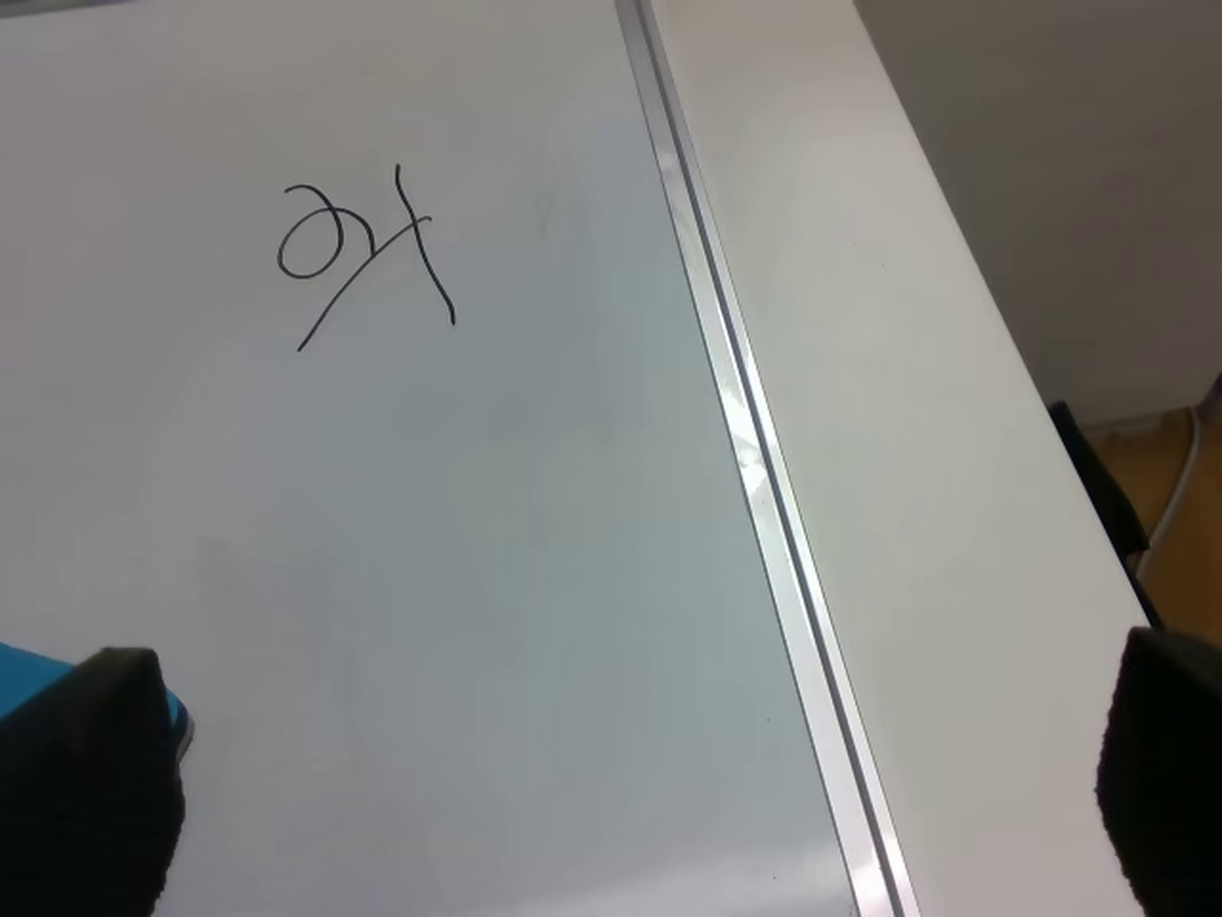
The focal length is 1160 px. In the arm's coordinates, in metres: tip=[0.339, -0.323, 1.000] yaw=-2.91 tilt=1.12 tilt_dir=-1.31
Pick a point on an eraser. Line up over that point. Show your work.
Eraser: pixel (23, 673)
Where the gripper would land: below the picture
Error right in the picture ≈ -0.212 m
Error up in the picture ≈ 0.160 m
Picture right, in the arm's axes = (cos(yaw), sin(yaw)) = (cos(-2.91), sin(-2.91)) = (-0.973, -0.230)
Picture up, in the arm's axes = (-sin(yaw), cos(yaw)) = (0.230, -0.973)
Move = error right × picture right + error up × picture up = -0.212 × (-0.973, -0.230) + 0.160 × (0.230, -0.973) = (0.243, -0.107) m
Target = tip + move = (0.339, -0.323) + (0.243, -0.107) = (0.582, -0.430) m
Distance to move = √(0.243² + (-0.107)²) = 0.266 m
Already lined up (within 0.02 m)? 0.266 ≥ 0.02, so no
